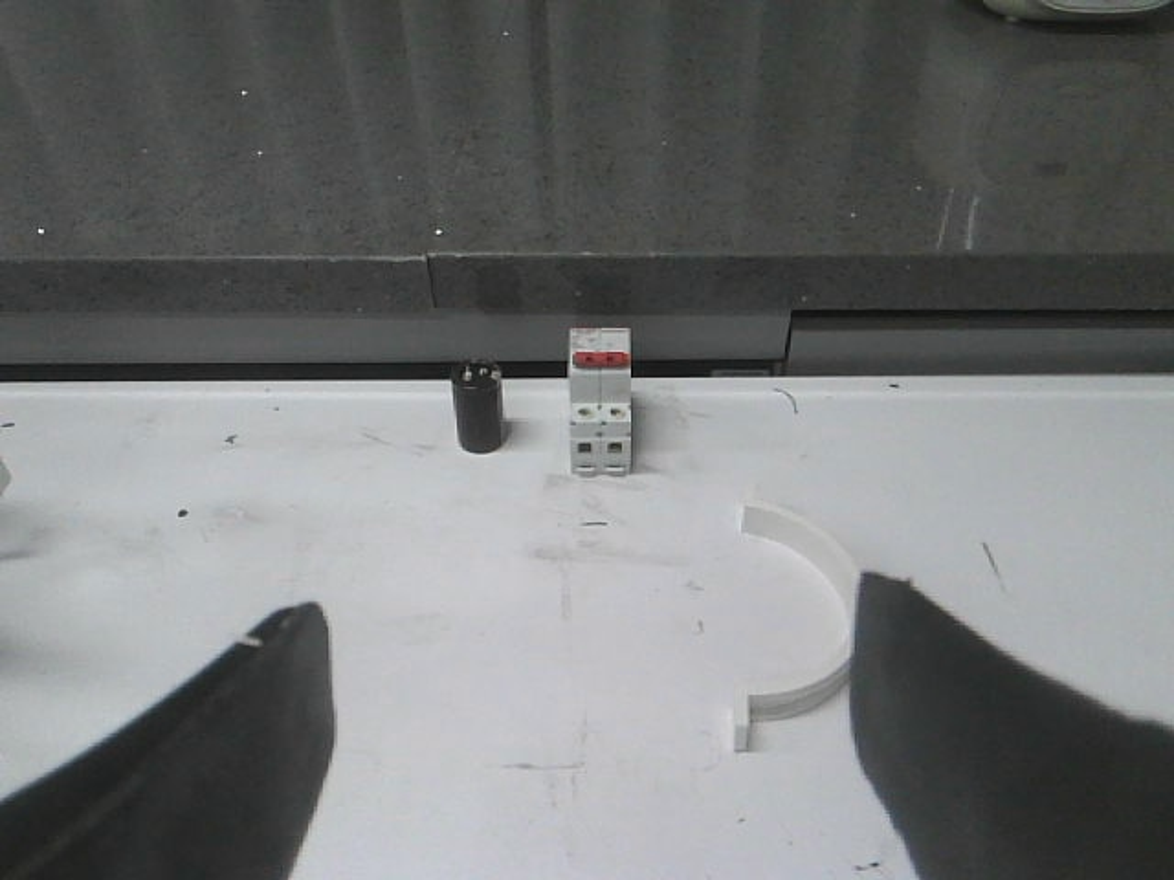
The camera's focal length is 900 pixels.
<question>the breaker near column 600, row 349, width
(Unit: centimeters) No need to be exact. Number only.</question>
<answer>3</answer>
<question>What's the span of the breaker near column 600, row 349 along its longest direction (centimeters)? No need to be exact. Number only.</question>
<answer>8</answer>
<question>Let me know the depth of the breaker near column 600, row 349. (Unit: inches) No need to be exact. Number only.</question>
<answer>20</answer>
